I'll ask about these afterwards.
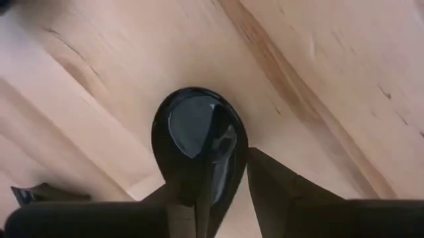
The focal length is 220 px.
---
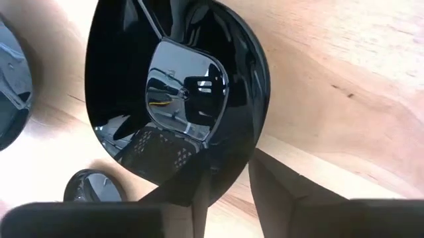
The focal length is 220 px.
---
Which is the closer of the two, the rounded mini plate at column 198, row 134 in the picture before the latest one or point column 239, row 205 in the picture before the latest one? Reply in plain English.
The rounded mini plate at column 198, row 134 in the picture before the latest one is nearer.
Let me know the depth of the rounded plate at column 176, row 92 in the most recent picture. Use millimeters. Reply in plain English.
112 millimetres, roughly.
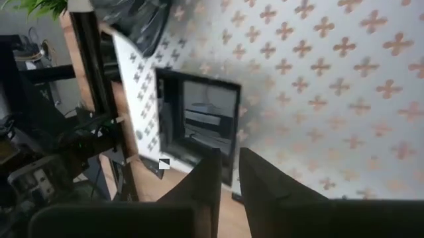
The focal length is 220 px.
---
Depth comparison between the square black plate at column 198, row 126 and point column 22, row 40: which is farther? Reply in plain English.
Point column 22, row 40 is farther.
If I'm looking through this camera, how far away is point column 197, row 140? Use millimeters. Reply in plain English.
Point column 197, row 140 sits about 151 millimetres away.
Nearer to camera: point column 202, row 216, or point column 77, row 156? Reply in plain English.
Point column 202, row 216, by the look of it.
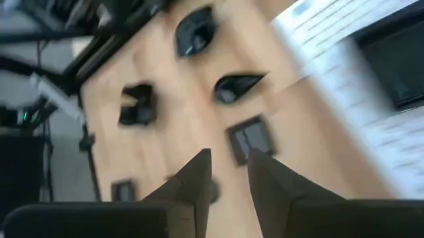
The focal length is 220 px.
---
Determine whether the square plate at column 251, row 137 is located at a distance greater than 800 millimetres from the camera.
nope
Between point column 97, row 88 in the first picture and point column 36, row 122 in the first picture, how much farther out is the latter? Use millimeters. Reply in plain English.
Something like 26 millimetres.
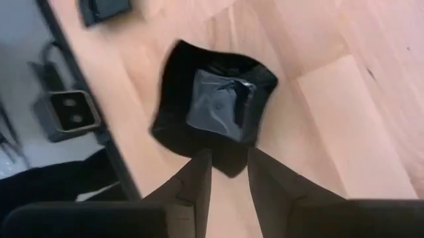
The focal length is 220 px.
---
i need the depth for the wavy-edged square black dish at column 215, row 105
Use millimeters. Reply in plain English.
Estimated at 158 millimetres.
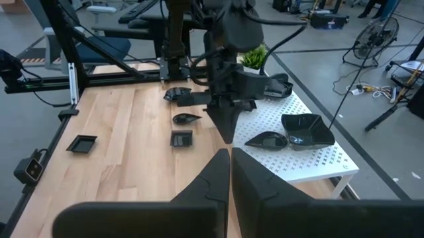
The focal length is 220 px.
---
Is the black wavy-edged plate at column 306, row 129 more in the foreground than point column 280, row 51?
yep
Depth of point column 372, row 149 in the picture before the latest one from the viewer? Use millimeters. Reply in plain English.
Roughly 165 millimetres.
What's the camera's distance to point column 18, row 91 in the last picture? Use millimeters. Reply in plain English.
It's about 813 millimetres away.
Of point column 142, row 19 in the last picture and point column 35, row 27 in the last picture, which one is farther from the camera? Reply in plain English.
Point column 35, row 27 in the last picture lies farther out.
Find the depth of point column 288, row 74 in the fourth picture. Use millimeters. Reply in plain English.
I'd say 318 millimetres.
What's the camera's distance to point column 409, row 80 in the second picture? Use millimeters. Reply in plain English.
91 millimetres from the camera.
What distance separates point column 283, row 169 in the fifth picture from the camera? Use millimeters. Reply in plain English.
79 millimetres or so.
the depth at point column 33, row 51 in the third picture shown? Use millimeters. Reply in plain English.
Close to 2976 millimetres.
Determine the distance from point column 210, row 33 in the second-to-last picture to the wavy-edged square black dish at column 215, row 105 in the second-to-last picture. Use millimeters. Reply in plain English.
They're about 73 millimetres apart.
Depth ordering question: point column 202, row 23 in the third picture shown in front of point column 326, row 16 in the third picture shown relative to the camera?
nope
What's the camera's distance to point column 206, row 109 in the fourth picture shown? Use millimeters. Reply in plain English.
About 377 millimetres.
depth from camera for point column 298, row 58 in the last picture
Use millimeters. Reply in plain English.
Looks like 3112 millimetres.
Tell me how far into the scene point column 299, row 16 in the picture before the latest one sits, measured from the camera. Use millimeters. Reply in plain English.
The camera is 163 millimetres from point column 299, row 16 in the picture before the latest one.
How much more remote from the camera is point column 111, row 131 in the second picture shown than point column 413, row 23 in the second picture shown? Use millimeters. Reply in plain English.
28 millimetres farther.
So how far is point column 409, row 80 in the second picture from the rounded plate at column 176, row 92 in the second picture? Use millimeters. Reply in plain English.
Straight line: 106 millimetres.
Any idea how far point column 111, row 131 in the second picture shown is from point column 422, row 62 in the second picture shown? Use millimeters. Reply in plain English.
145 millimetres
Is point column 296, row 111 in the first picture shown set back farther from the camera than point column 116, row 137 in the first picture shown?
nope
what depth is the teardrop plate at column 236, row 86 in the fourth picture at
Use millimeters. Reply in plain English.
That's 340 millimetres.
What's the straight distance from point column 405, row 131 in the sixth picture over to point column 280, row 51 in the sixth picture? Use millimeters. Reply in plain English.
1869 millimetres
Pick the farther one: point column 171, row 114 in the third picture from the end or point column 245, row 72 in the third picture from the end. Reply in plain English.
My answer is point column 171, row 114 in the third picture from the end.
